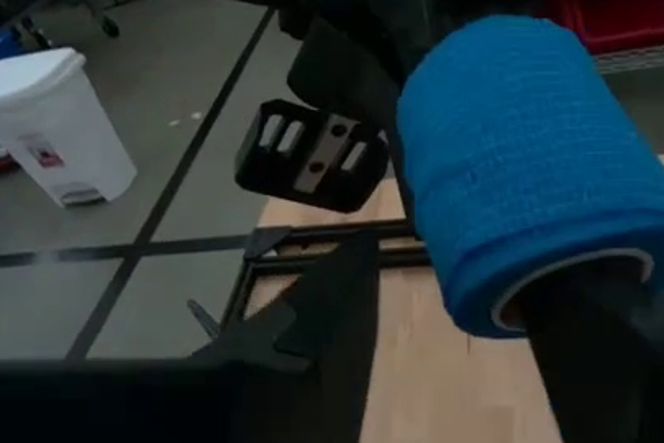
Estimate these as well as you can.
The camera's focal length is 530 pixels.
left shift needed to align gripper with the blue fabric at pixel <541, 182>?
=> no
